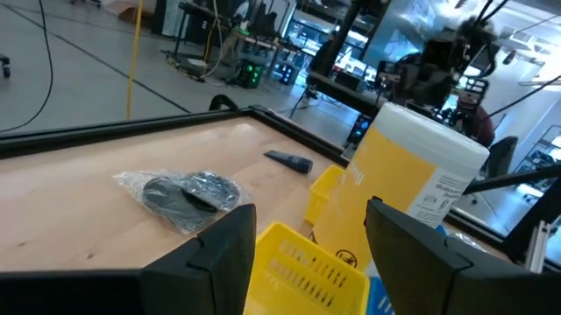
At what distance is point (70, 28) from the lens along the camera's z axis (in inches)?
159.80

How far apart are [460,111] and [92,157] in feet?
1.85

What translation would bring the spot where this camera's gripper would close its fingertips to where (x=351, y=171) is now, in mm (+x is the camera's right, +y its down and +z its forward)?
(62, -7, 187)

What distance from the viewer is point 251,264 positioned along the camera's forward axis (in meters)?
0.09

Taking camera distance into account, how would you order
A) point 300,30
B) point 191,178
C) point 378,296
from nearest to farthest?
1. point 378,296
2. point 191,178
3. point 300,30

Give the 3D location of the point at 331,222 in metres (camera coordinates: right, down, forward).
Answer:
(0.053, 0.067, 0.309)

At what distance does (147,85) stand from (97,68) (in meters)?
0.53

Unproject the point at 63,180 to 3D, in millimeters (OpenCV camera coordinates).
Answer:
(-248, 23, 317)

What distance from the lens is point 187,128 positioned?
1.892ft

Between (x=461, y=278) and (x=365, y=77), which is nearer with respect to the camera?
(x=461, y=278)

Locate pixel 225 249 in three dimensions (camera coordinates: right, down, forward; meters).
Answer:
(-0.014, 0.021, 0.068)

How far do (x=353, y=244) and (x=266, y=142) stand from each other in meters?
0.43

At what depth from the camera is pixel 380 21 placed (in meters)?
0.99

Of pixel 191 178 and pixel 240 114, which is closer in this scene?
pixel 191 178

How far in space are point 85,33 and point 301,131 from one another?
4793mm

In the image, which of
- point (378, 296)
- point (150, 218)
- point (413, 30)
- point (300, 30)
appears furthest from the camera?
point (300, 30)

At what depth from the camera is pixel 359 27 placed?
1150 mm

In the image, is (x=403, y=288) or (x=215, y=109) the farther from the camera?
(x=215, y=109)

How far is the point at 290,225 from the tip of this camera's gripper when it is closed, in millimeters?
313

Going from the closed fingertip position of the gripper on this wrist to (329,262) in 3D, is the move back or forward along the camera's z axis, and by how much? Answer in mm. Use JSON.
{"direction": "forward", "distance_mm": 174}

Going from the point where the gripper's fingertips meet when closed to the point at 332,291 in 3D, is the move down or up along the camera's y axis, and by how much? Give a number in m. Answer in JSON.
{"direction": "down", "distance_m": 0.113}

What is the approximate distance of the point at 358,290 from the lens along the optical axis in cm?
26.9

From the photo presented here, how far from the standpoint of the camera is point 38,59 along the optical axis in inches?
105.90

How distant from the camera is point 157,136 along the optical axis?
0.49 metres

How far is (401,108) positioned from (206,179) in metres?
0.27

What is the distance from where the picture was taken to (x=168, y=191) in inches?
13.82

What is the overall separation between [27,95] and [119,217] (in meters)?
2.51
